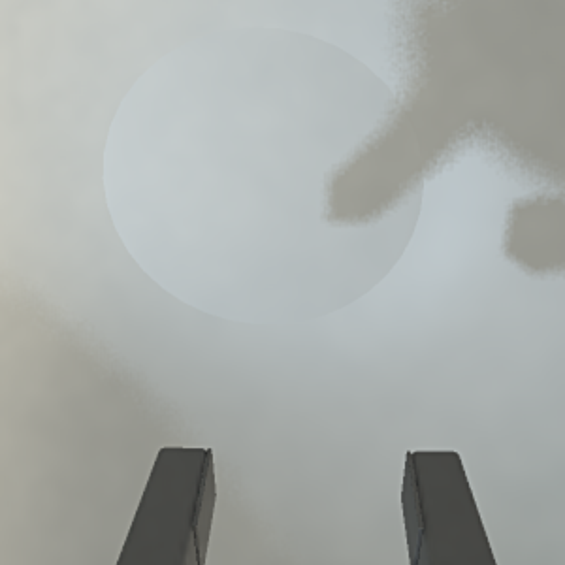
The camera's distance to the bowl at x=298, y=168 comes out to 15.1 centimetres.
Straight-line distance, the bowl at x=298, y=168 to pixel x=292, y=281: 3.1 centimetres.
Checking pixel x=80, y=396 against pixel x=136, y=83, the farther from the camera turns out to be pixel x=80, y=396.
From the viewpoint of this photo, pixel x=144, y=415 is 17.1 centimetres away.
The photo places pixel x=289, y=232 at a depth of 15.9 centimetres.
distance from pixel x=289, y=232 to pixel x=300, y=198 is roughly 0.9 centimetres
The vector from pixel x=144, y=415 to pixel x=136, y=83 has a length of 8.3 centimetres.
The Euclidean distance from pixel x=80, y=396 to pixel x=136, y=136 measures 6.6 centimetres.
